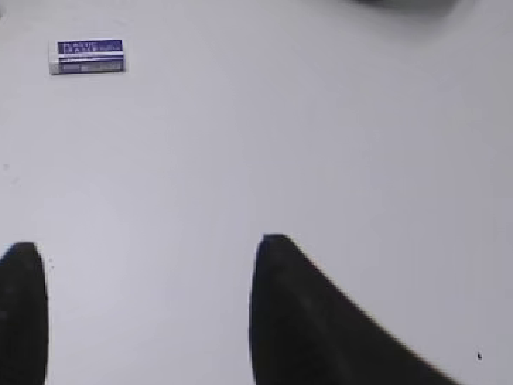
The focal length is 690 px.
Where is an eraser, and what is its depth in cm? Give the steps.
Position in the image: (98, 55)
Edge pixels: (50, 57), (125, 57)
Span in pixels = 125 - 50 = 75 px
Real span ≈ 4.7 cm
Distance = focal length × real span / span in pixels = 690 × 4.7 / 75 = 43.2 cm
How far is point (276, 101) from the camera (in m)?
0.44
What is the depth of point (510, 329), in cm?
35.7
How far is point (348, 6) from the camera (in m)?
0.50
